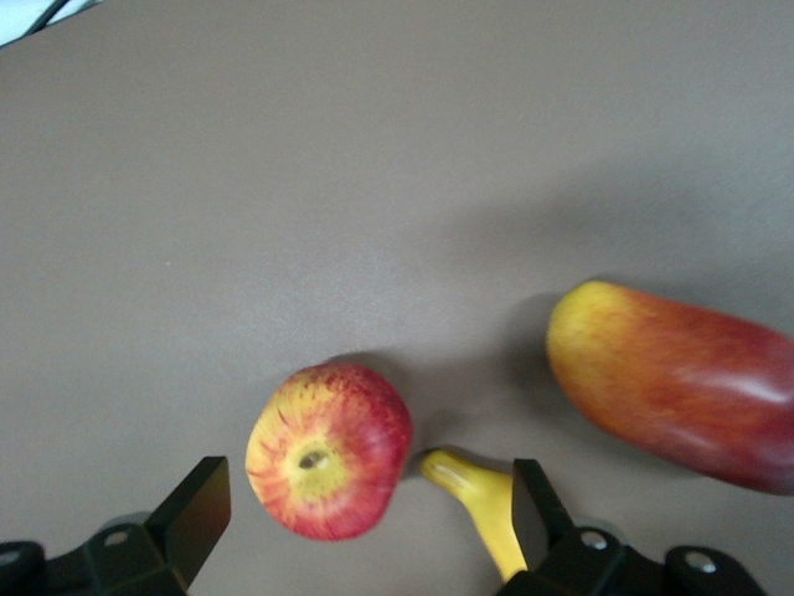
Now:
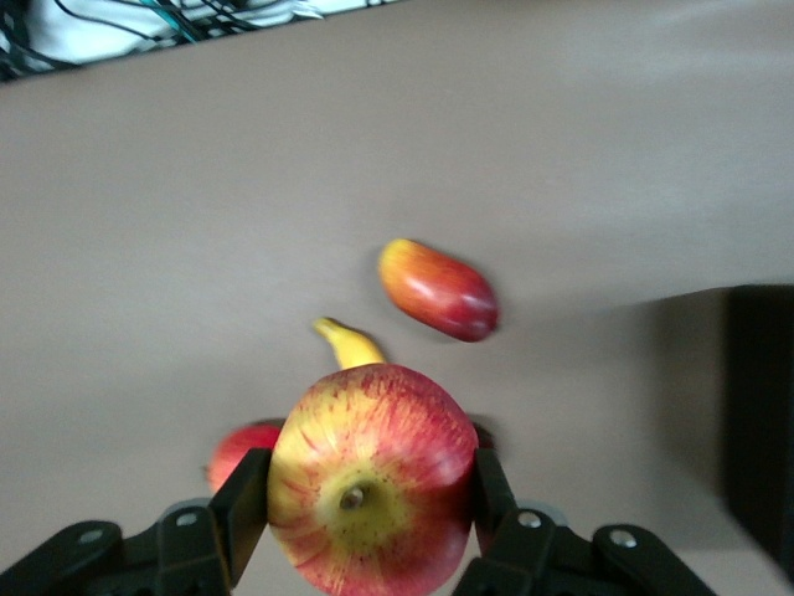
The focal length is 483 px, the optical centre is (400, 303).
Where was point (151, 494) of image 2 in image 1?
out of view
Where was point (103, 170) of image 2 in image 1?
[30, 225]
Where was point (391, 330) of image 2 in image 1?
[572, 459]
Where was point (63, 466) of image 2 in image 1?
out of view
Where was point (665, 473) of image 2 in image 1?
out of view
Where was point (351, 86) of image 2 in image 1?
out of view
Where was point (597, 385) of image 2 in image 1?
out of view
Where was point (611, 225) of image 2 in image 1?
out of view
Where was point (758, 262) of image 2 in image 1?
out of view
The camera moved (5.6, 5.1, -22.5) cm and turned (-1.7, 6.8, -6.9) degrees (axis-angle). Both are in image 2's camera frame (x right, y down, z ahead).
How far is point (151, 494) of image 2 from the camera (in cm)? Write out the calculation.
Match in image 1: out of view, so can't triangulate
Estimated depth: about 49.3 cm
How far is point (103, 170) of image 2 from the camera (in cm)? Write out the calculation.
Match in image 1: (30, 225)
Lens distortion: small
Without the rotation = (30, 225) rotated by (1.7, -6.8, 6.9) degrees = (-59, 148)
Shift in x = -59 - 103 = -162 px
Pixels from centre = -59 - 400 = -459 px
Depth = (focal length * move right - pixels from centre * move ahead) / shift = (483 * 5.6 - (-459) * (-22.5)) / (-162) = (2704.8 - 10327.5) / (-162) = -7622.7 / (-162) = 47.1 cm
